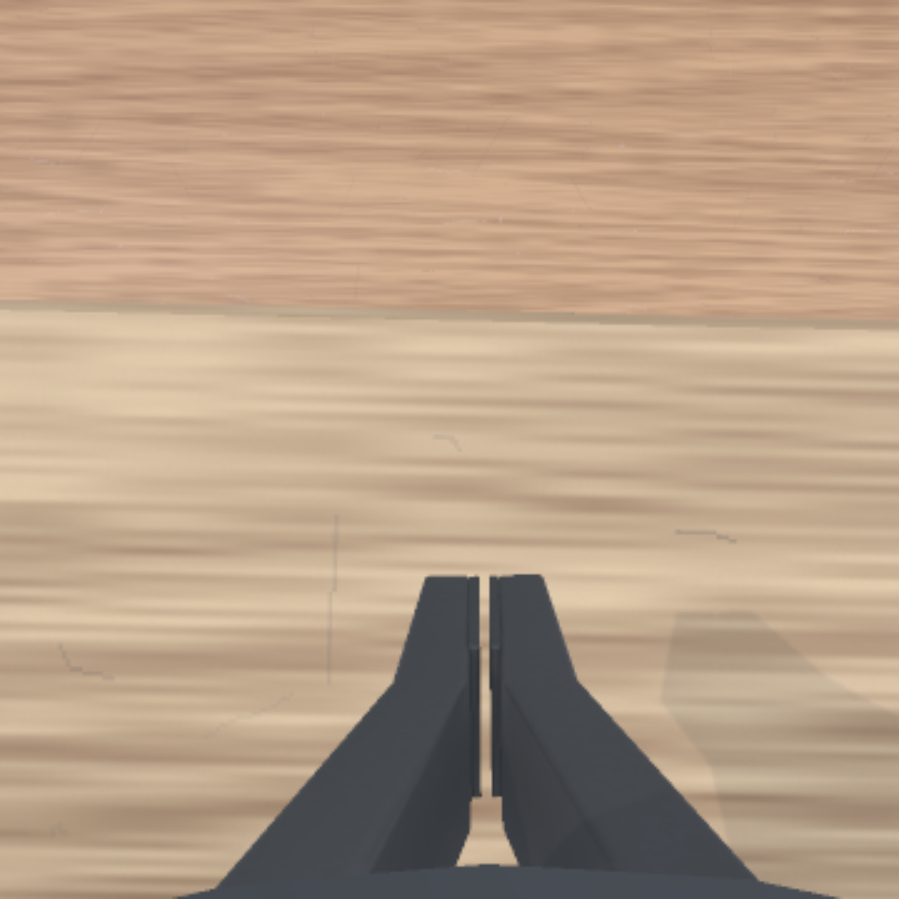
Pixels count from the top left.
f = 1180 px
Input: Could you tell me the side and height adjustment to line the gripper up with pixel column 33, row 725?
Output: left by 7.5cm / down by 4.8cm
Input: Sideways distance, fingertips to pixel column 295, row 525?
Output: left by 3.1cm
